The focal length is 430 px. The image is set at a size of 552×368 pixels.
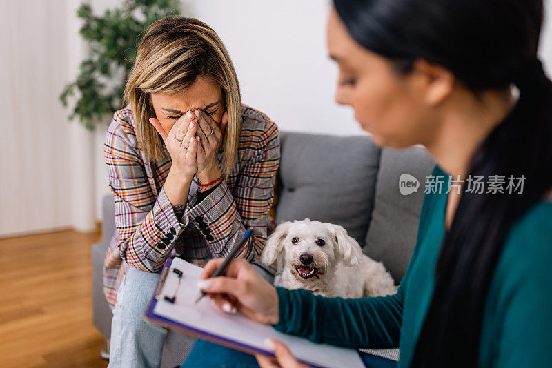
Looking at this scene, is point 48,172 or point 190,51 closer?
point 190,51

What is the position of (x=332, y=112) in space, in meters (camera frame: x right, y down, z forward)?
(0.28, -0.36, 2.16)

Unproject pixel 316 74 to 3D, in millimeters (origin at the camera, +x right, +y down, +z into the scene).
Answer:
(207, -565, 2211)

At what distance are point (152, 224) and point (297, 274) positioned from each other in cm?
43

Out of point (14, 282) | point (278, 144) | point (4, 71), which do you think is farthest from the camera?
point (4, 71)

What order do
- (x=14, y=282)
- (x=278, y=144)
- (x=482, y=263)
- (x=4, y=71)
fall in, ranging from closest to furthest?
(x=482, y=263) → (x=278, y=144) → (x=14, y=282) → (x=4, y=71)

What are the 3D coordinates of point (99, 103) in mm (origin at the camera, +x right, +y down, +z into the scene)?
(-1240, -570, 3029)

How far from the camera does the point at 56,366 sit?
1.68 m

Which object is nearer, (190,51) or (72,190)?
(190,51)

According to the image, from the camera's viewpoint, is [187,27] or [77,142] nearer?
[187,27]

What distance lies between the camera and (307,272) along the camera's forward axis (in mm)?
1203

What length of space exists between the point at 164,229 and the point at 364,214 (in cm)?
80

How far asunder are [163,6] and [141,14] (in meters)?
0.42

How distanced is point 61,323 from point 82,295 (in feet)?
1.02

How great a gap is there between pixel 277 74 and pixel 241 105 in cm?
130

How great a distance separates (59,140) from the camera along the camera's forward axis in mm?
3291

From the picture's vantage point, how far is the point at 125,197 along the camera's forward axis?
45.6 inches

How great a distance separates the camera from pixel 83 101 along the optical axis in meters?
3.01

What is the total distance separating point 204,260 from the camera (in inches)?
49.5

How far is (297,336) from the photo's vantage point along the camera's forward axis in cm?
74

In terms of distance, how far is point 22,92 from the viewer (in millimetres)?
3045

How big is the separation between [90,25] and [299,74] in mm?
1631

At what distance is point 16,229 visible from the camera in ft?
10.5
